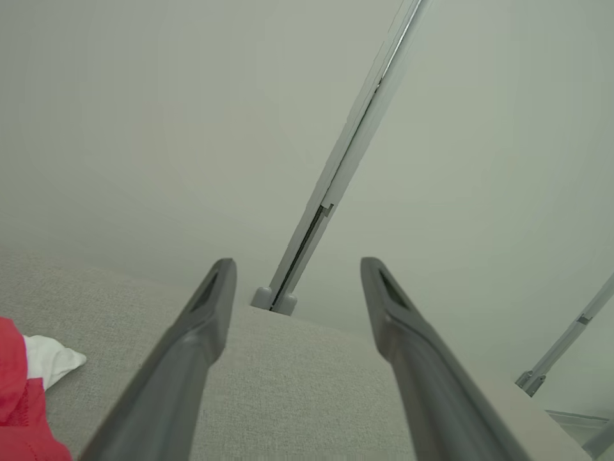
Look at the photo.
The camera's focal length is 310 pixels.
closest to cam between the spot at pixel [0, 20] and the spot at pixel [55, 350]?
The spot at pixel [55, 350].
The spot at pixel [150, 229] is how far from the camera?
Around 0.681 meters.
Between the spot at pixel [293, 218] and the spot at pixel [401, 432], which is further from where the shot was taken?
The spot at pixel [293, 218].
